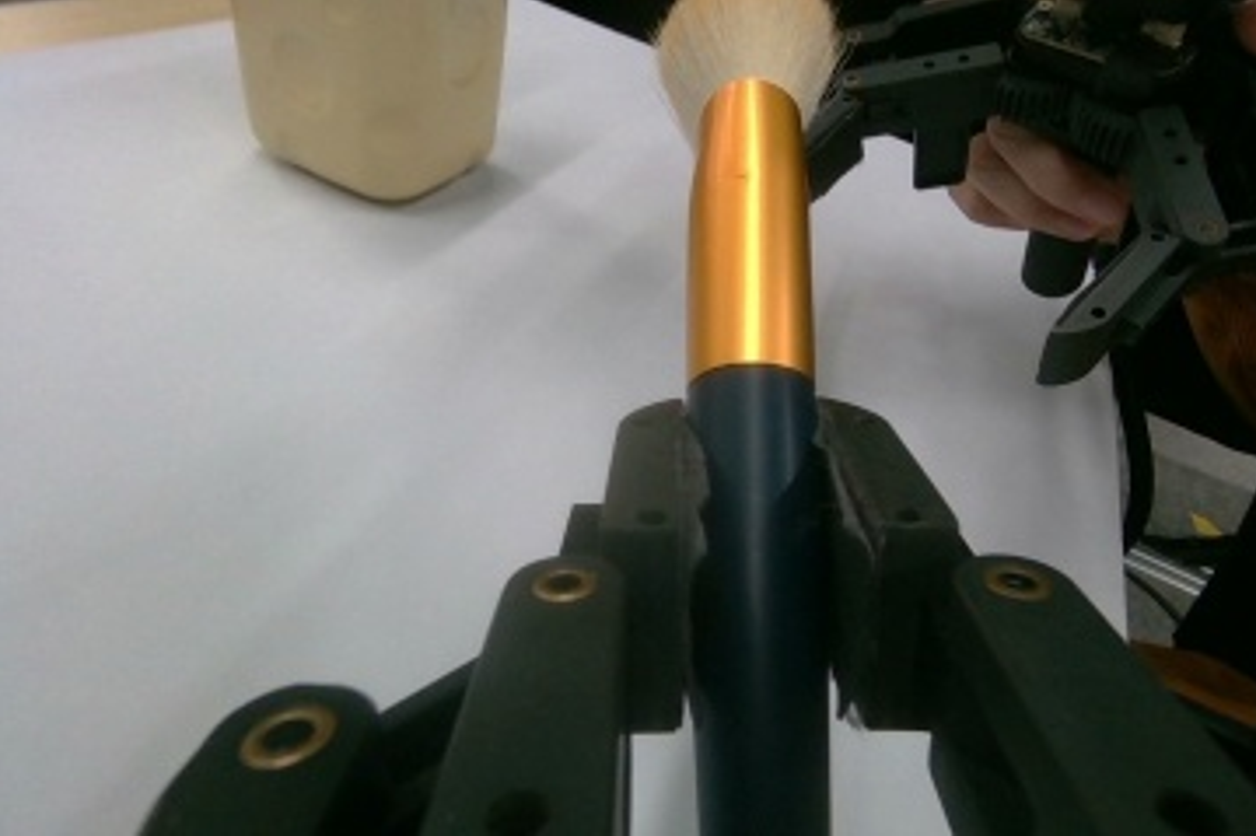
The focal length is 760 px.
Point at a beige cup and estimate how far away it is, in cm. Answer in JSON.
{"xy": [369, 68], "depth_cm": 27.0}
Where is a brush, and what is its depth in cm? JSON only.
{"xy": [743, 47], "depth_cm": 11.0}
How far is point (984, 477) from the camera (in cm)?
27.5
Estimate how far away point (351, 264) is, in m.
0.278
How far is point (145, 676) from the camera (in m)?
0.158
